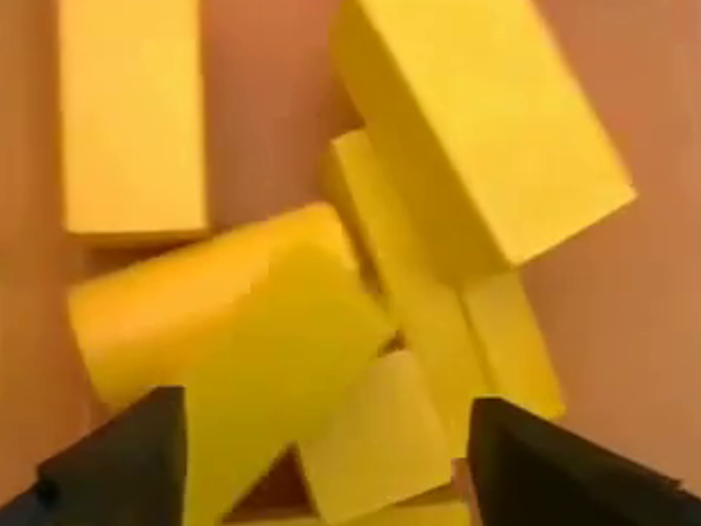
Q: Which is nearer in depth, the spot at pixel (x=510, y=365) or the spot at pixel (x=203, y=515)?
A: The spot at pixel (x=203, y=515)
Q: Estimate, in the real 3D scene, the distance from the spot at pixel (x=638, y=165) to the spot at pixel (x=510, y=365).
A: 81 millimetres
Q: What's the camera depth reading for the spot at pixel (x=73, y=71)?
A: 148 millimetres
Q: For this image, determine the depth of the spot at pixel (x=10, y=117).
A: 178 millimetres
Q: Depth of the spot at pixel (x=194, y=281) from the viewer?
A: 150 millimetres
Q: I'd like the distance from the camera to the spot at pixel (x=638, y=165).
A: 208 millimetres
